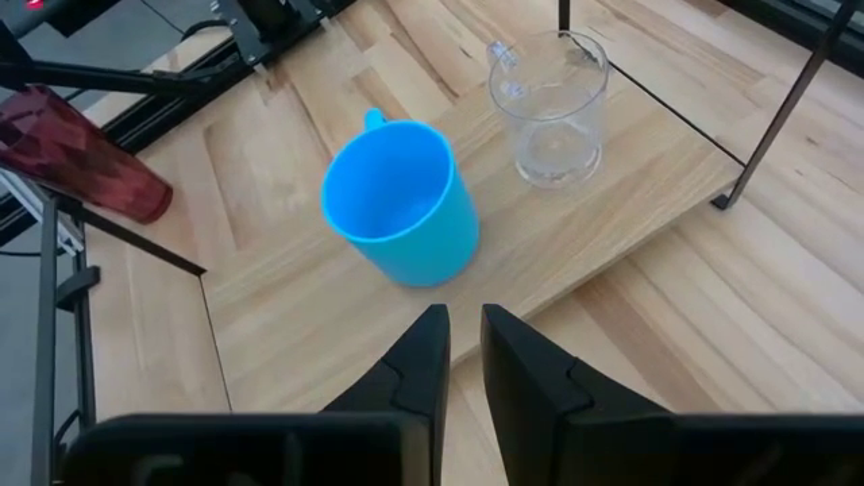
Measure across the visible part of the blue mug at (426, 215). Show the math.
Actual size ≈ 11.3 cm
Edges: (346, 146), (471, 254)
Apparent size = √((471 - 346)² + (254 - 146)²) = 165 px
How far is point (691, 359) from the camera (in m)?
0.293
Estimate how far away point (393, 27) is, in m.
0.550
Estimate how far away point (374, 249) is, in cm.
26.0
